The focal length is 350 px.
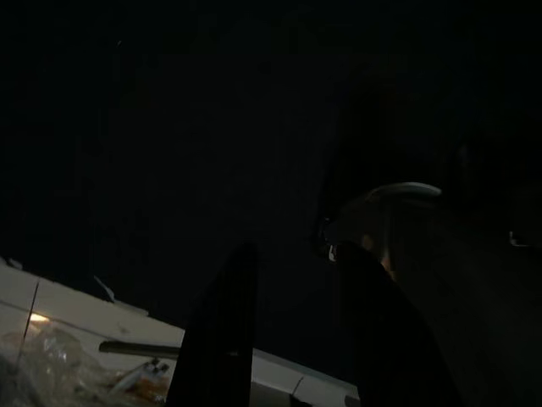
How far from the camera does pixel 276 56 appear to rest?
1.725ft

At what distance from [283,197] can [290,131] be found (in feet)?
0.361

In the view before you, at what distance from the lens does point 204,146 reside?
55.8cm

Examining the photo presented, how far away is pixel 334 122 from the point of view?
1.796 ft

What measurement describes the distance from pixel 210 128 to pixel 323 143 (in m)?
0.183

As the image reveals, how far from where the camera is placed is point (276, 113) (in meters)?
0.543

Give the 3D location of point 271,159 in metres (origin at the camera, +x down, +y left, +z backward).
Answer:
(-0.072, 0.008, -0.564)

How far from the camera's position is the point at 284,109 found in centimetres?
54.1

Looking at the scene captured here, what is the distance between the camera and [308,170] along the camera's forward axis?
56.5 centimetres

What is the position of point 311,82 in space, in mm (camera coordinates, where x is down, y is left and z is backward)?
(-189, -55, -532)

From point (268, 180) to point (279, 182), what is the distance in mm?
17

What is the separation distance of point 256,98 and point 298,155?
112 millimetres

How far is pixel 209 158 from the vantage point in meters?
0.564

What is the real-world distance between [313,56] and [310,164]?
16.6 cm

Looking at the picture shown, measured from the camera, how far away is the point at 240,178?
0.574 metres

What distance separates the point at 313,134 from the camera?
54.9cm

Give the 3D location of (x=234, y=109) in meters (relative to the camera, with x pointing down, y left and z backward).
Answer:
(-0.150, 0.067, -0.544)

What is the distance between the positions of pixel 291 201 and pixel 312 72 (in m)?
0.208
